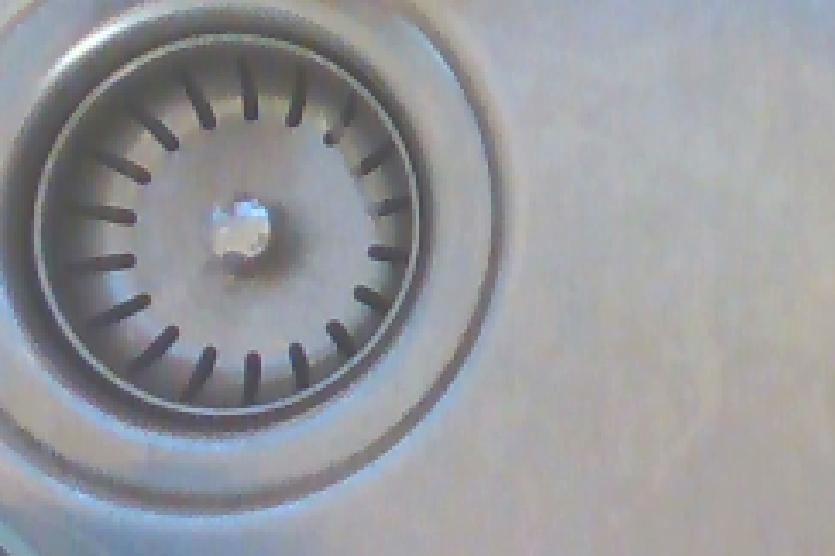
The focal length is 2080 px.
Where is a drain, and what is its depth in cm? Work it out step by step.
Position in the image: (231, 214)
Opposite edges: (36, 231), (420, 231)
Apparent span = 420 - 36 = 384 px
Actual span ~ 7.7 cm
Distance from the camera = focal length * actual span / apparent span = 2080 * 7.7 / 384 = 41.7 cm
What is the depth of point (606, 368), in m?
0.413
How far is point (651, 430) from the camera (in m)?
0.413
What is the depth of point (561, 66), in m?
0.415
